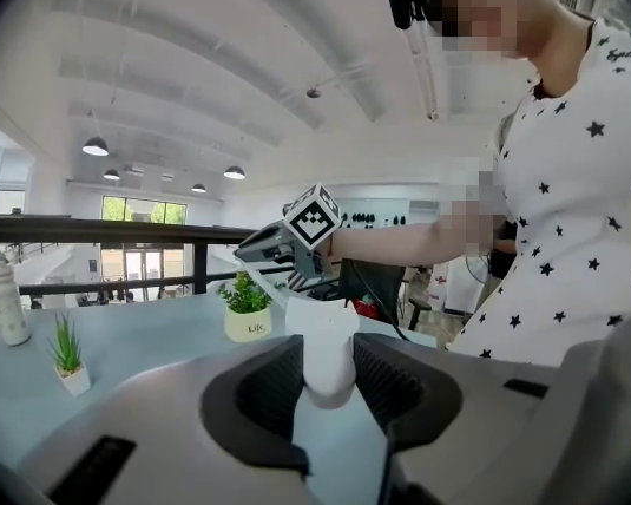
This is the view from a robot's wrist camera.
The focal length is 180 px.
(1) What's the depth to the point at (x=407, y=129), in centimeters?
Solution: 284.1 cm
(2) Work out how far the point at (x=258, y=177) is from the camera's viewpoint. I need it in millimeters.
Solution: 4992 mm
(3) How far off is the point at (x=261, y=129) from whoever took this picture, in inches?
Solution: 149.2 in
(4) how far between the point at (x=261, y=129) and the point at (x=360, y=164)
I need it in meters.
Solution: 2.585 m
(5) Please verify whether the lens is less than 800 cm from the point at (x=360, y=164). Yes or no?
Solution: yes
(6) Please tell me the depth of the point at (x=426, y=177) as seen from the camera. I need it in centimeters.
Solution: 282.7 cm
